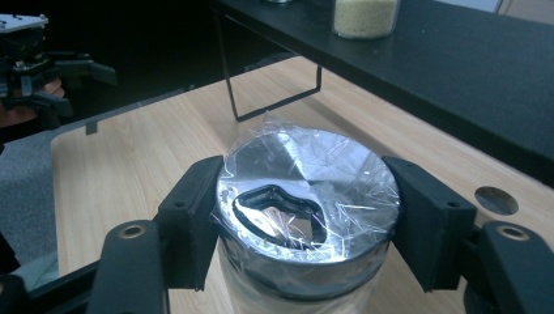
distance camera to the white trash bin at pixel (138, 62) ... Not in this picture.
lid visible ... Y.
